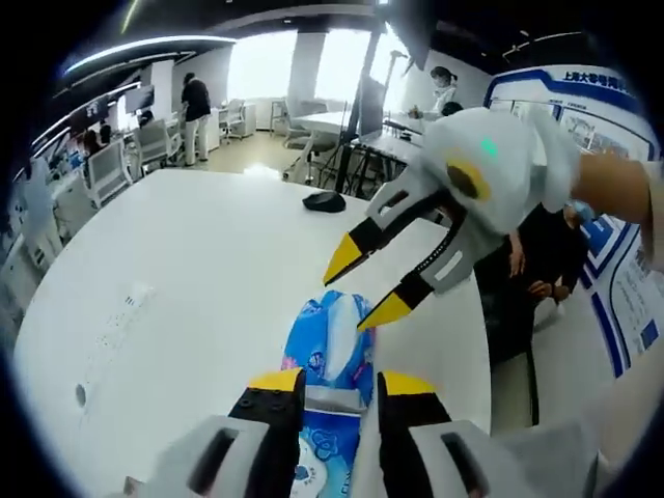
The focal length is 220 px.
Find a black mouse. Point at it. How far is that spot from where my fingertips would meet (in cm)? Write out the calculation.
Where the fingertips would meet: at (337, 354), depth ~ 12.4 cm
Black mouse: at (325, 200), depth ~ 47.6 cm
Forward = object depth - fingertip depth = 47.6 - 12.4 = 35.2 cm
Right of the fingertips ~ -3.6 cm
Down from the fingertips ~ -20.7 cm
Total distance = sqrt(forward**2 + right**2 + down**2) = sqrt(35.2**2 + (-3.6)**2 + (-20.7)**2) = 41.0 cm
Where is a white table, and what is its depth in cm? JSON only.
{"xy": [208, 270], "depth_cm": 31.7}
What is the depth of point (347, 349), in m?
0.211
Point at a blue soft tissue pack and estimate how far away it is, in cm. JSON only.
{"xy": [334, 346], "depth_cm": 21.2}
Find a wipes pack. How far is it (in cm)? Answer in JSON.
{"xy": [320, 457], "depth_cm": 14.6}
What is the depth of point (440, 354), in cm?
28.3
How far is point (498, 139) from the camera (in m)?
0.072
